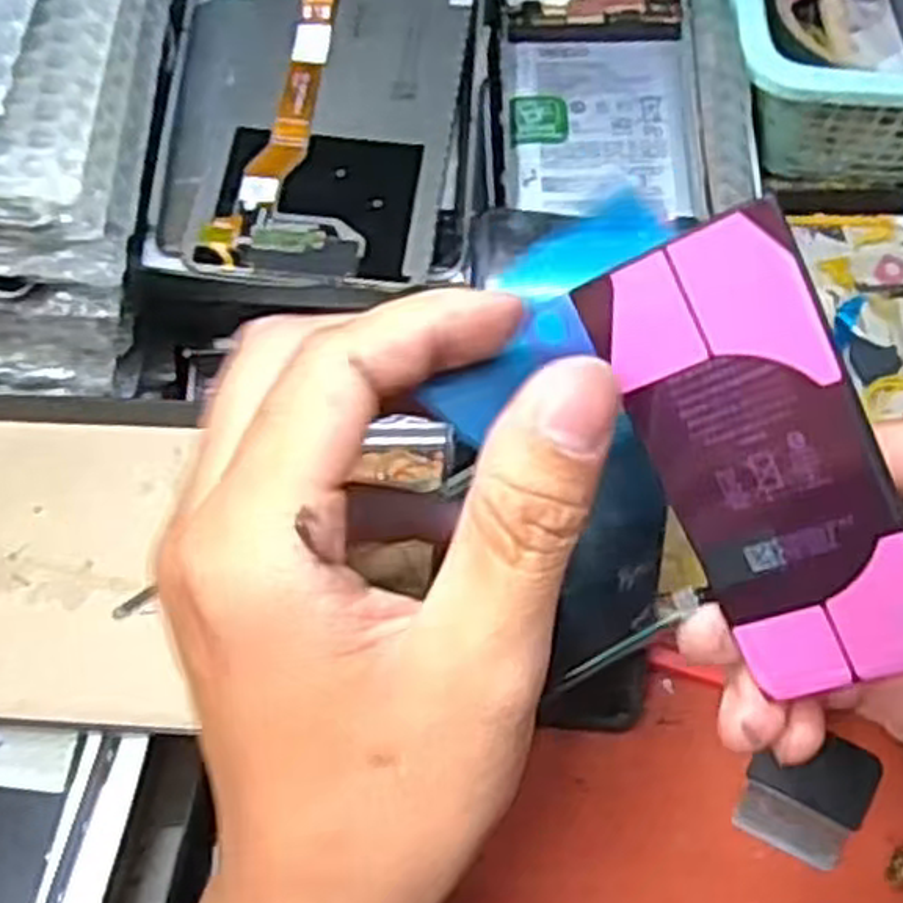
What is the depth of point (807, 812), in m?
0.336
